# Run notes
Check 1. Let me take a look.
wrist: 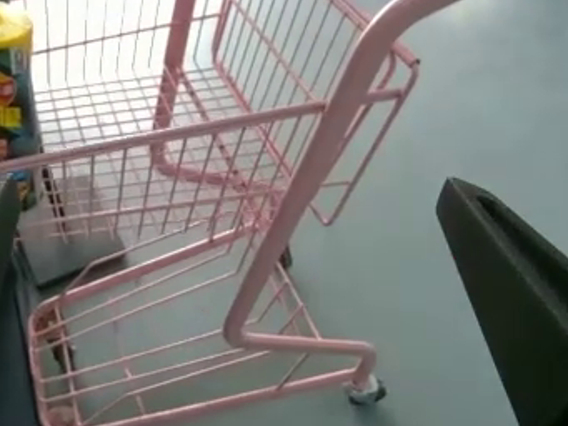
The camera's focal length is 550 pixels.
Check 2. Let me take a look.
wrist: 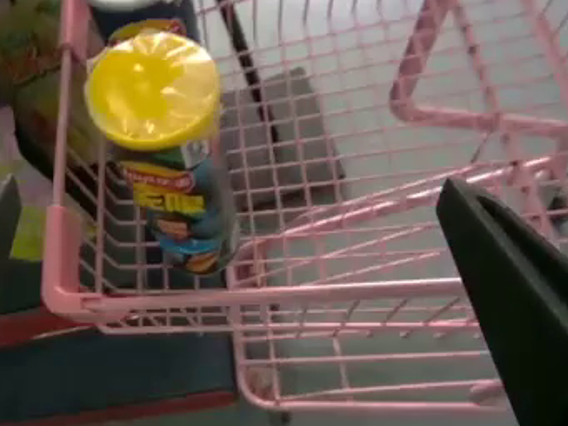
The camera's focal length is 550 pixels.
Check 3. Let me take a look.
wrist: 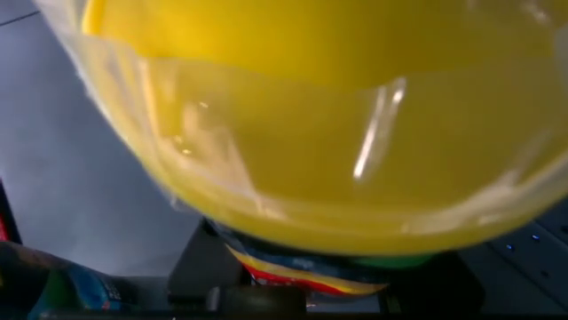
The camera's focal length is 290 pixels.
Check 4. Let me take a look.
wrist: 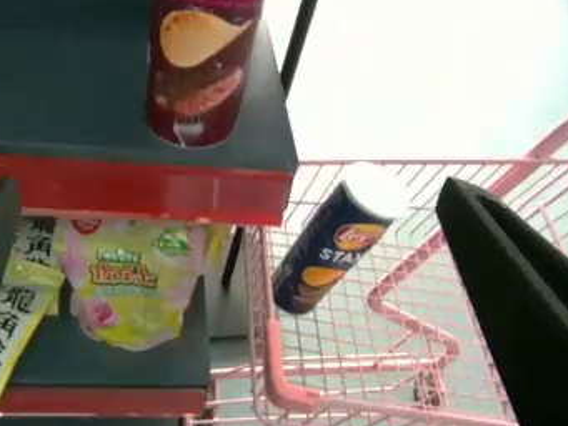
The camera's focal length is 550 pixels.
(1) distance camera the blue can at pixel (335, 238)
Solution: 57 cm
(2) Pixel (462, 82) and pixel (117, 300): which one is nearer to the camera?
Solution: pixel (117, 300)
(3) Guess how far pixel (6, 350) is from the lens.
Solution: 61 cm
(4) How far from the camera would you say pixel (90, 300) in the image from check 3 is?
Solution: 16 cm
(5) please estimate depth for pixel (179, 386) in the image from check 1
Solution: 108 cm
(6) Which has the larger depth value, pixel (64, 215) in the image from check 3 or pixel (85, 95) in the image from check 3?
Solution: pixel (85, 95) in the image from check 3
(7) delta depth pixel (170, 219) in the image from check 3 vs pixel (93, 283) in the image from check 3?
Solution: 6 cm
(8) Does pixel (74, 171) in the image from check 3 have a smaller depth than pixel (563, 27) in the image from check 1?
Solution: yes
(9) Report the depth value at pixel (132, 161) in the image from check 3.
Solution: 26 cm
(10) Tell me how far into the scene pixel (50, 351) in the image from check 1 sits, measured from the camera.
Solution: 101 cm
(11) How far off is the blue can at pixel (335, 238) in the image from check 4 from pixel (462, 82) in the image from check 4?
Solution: 194 cm
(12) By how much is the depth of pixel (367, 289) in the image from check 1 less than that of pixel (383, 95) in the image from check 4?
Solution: 81 cm
